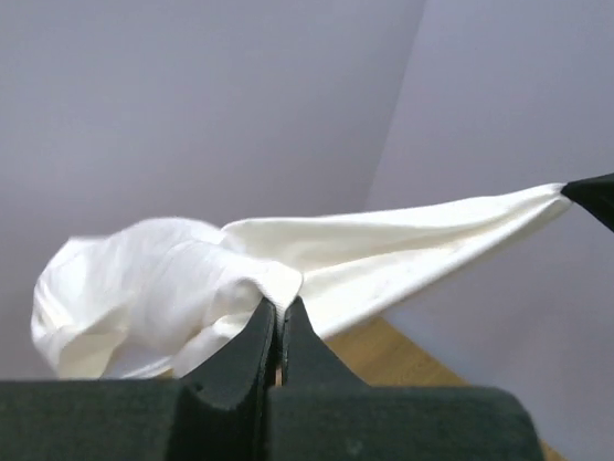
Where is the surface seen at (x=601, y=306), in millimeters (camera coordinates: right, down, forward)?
(521, 135, 759)

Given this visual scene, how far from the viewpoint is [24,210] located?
0.527 m

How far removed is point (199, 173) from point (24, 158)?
24.5 cm

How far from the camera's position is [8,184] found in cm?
49.9

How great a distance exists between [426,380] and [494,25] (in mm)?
696

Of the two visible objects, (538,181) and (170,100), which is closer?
(170,100)

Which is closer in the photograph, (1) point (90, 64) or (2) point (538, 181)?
(1) point (90, 64)

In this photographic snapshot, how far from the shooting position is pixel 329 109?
819 mm

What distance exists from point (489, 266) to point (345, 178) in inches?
14.01

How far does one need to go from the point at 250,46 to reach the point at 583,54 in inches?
20.66

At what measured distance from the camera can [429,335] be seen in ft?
3.359

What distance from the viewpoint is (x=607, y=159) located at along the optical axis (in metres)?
0.706

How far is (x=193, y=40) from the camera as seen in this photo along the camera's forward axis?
56.9cm

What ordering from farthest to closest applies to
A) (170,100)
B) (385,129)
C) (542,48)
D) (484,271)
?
(385,129) > (484,271) > (542,48) > (170,100)

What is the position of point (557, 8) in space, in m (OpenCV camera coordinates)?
(0.401, -0.355, 0.707)

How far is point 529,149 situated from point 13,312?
87.0cm

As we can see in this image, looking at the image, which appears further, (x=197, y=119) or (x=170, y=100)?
(x=197, y=119)

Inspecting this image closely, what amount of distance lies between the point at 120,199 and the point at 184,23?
0.251m

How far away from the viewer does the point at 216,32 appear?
587 mm

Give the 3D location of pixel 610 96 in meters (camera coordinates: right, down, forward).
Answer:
(0.474, -0.209, 0.685)

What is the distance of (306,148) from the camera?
830 mm

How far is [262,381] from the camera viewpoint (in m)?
0.079

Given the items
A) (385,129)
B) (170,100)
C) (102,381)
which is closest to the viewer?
(102,381)
